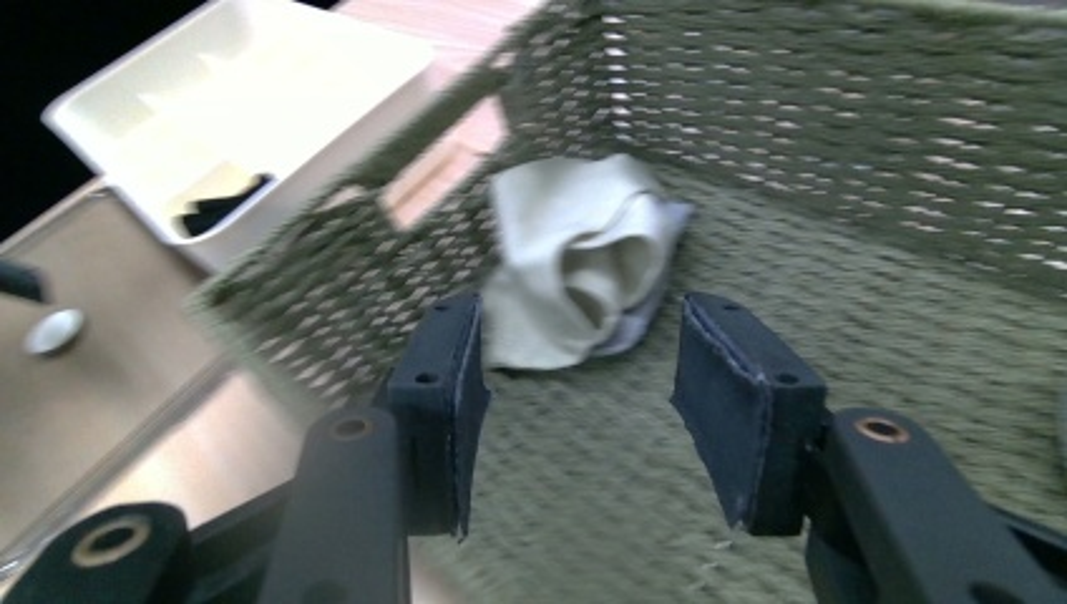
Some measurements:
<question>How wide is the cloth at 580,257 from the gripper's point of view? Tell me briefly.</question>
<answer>I'd estimate 7.9 cm.</answer>
